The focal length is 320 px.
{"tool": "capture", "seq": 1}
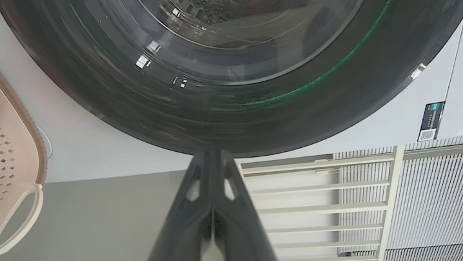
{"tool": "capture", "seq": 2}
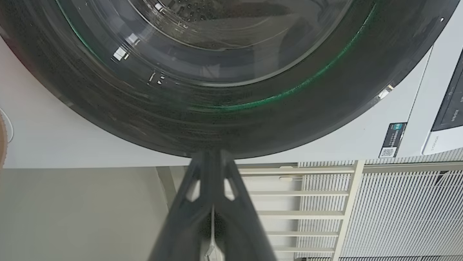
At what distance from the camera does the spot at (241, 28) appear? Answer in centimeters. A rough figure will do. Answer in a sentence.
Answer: I'd estimate 36 centimetres.
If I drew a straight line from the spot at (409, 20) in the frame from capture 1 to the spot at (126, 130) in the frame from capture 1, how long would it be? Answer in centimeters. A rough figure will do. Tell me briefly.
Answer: 34 centimetres
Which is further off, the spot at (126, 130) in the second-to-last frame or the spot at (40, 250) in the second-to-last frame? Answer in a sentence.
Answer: The spot at (40, 250) in the second-to-last frame is further away.
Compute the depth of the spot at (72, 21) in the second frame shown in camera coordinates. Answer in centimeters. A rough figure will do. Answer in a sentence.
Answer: I'd estimate 31 centimetres.
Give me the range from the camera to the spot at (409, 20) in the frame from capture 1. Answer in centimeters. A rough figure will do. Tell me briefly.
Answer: Roughly 31 centimetres from the viewpoint.
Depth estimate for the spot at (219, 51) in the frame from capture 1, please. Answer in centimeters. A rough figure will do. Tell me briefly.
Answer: Looks like 38 centimetres.
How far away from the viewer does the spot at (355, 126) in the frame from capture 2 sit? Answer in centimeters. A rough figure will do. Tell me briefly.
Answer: Somewhere near 44 centimetres.
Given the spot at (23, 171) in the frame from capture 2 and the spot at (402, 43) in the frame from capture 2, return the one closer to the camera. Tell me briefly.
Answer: the spot at (402, 43) in the frame from capture 2
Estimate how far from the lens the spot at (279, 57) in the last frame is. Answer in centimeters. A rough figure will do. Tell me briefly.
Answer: 37 centimetres.
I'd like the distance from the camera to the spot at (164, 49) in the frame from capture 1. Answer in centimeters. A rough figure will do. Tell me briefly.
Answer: Approximately 38 centimetres.
